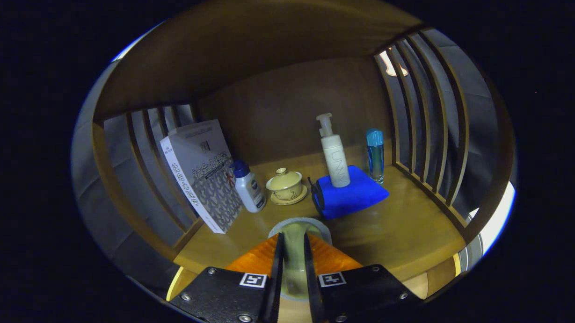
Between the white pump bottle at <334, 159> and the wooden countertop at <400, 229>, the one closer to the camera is the wooden countertop.
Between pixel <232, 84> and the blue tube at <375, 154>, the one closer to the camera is the blue tube at <375, 154>.
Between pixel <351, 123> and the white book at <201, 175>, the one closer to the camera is the white book at <201, 175>.
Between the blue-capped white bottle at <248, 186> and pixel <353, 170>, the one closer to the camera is the blue-capped white bottle at <248, 186>.
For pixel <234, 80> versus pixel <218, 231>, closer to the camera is pixel <218, 231>.
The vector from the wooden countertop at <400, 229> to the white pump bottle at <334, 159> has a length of 202 mm.
